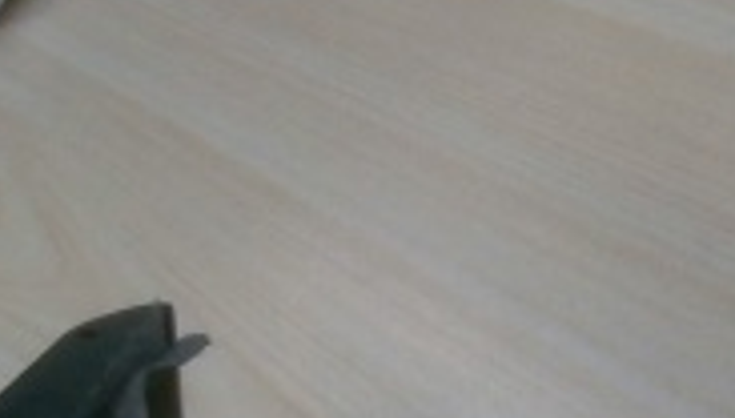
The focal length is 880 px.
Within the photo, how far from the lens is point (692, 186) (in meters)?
0.170

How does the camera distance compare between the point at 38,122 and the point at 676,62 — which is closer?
the point at 676,62

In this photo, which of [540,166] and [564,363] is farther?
[540,166]

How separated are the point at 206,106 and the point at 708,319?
0.432 feet

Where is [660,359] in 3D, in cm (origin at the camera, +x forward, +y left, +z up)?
(14.7, -5.1, -2.6)

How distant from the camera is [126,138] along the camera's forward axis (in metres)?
0.223

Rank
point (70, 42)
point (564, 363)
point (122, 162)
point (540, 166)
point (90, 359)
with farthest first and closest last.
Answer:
point (70, 42) → point (122, 162) → point (540, 166) → point (564, 363) → point (90, 359)

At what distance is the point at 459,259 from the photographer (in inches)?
6.78

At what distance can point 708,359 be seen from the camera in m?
0.145

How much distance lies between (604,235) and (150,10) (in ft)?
0.503

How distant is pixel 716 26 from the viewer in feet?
0.651

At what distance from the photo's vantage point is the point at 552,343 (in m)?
0.155

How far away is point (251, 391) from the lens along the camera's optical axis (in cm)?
16.3

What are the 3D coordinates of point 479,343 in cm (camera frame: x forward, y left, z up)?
(15.8, -2.1, -2.5)

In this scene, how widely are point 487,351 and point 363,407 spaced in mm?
25

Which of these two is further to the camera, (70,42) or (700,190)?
(70,42)

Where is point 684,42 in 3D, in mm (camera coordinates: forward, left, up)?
(198, -72, 37)

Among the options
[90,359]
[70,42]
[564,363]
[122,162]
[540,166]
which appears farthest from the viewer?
[70,42]

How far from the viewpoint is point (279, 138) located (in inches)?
8.23

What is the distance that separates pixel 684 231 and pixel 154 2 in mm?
168

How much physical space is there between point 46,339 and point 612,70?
0.136 meters

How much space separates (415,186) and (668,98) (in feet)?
0.189

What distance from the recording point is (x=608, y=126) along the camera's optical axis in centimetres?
18.6
